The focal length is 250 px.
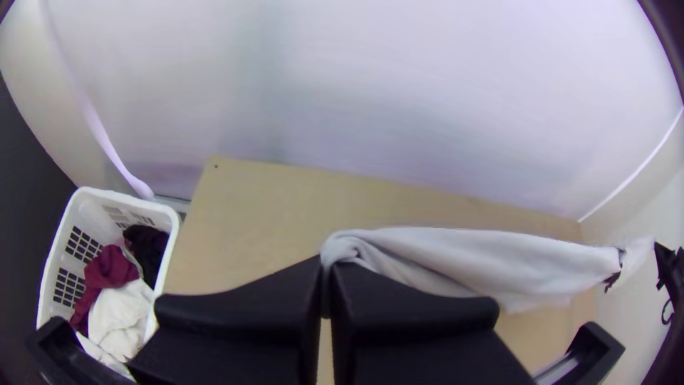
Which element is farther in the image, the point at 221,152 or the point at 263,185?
the point at 221,152

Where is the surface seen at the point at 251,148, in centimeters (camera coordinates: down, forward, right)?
(-11.5, 55.8, -17.5)

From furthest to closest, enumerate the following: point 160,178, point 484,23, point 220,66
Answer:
point 160,178, point 220,66, point 484,23

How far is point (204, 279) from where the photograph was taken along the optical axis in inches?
14.15

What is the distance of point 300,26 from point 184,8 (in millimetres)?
196

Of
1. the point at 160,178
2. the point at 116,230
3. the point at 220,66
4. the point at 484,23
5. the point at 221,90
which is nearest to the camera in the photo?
the point at 484,23

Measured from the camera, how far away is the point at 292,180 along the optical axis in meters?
0.476

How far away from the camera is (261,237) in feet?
1.348

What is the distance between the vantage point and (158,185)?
694 mm

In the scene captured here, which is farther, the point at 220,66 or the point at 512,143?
the point at 512,143

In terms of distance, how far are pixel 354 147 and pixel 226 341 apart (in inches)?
20.79

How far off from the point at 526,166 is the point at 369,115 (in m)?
0.462

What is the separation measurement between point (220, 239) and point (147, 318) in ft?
0.889

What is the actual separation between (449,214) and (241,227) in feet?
1.373

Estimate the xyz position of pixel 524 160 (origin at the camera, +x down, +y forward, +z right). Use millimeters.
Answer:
(-96, 476, 515)

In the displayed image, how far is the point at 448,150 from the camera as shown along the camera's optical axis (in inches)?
19.82

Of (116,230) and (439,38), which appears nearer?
(439,38)

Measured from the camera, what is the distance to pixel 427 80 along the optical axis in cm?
37.1

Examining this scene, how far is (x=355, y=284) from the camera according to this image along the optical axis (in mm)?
66

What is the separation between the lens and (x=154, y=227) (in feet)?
1.555

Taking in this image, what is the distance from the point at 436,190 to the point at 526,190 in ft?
1.294

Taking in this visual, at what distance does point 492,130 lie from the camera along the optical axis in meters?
0.430

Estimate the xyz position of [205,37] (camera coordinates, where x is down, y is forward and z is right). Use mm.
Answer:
(-266, 310, -198)
